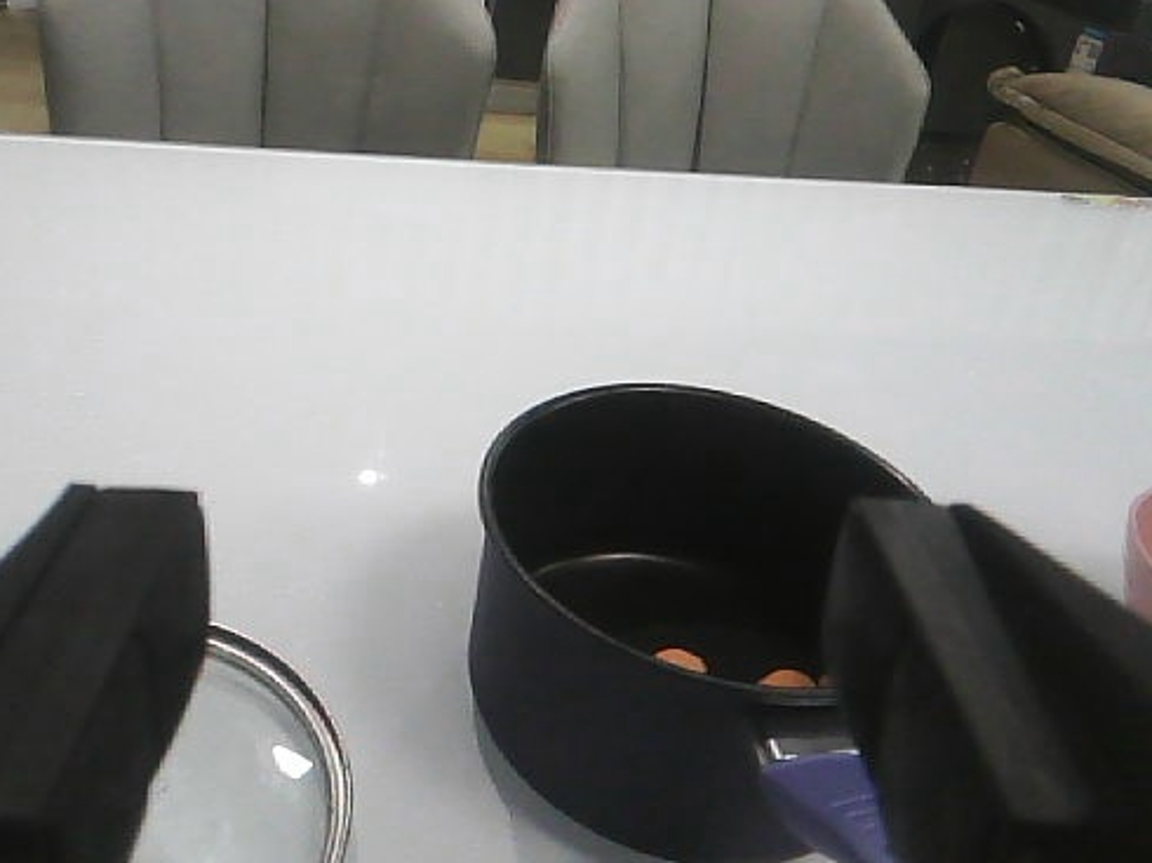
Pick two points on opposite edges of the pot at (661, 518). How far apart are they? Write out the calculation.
Physical size ≈ 17.3 cm
Edge pixels: (589, 826), (729, 395)
Apparent size = √((729 − 589)² + (826 − 395)²) = 453 px
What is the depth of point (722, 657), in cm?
45.5
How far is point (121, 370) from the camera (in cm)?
59.2
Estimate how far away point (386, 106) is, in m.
1.340
